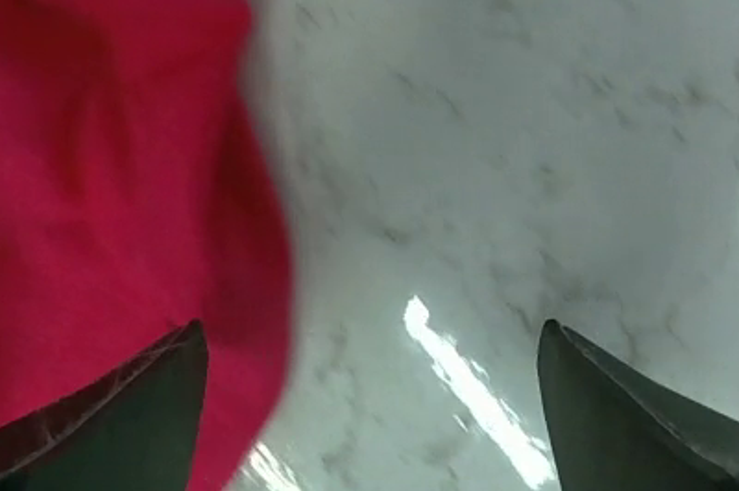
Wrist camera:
[INFO] the crimson cloth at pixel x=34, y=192 horizontal side vs hand: left
[INFO] the crimson cloth forward separation from the jaw tips along the approach axis: 2.8 centimeters
